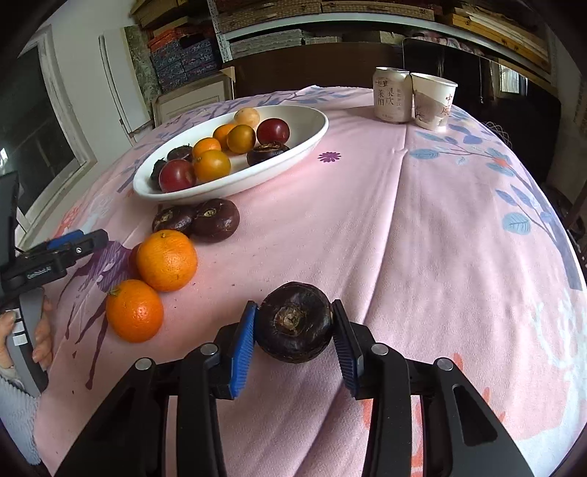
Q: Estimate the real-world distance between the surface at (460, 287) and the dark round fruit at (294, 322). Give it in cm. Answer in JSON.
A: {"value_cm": 10.7}
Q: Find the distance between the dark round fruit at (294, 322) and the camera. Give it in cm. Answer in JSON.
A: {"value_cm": 10.2}
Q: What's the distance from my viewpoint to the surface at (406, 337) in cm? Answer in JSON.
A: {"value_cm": 10.7}
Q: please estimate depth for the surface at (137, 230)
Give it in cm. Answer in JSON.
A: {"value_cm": 21.3}
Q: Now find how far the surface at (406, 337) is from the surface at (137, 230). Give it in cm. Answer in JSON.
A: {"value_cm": 27.2}
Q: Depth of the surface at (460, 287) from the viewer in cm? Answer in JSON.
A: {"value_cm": 11.5}
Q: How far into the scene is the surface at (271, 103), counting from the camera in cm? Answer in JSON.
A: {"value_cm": 41.7}
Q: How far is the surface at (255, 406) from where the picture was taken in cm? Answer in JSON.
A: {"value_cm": 9.6}
